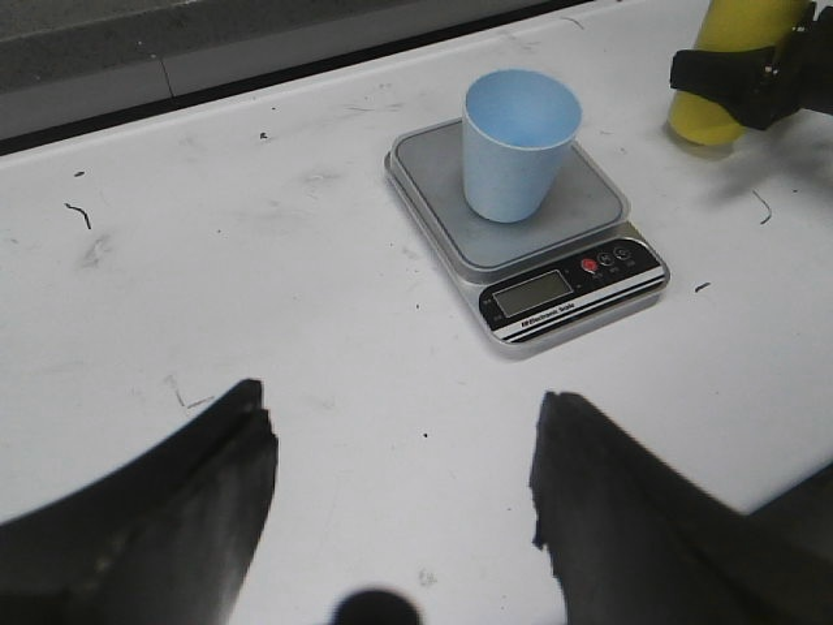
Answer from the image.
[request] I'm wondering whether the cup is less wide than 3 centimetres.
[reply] No
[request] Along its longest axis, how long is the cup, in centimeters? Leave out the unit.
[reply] 9.9
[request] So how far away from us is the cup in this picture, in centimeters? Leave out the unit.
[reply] 44.4
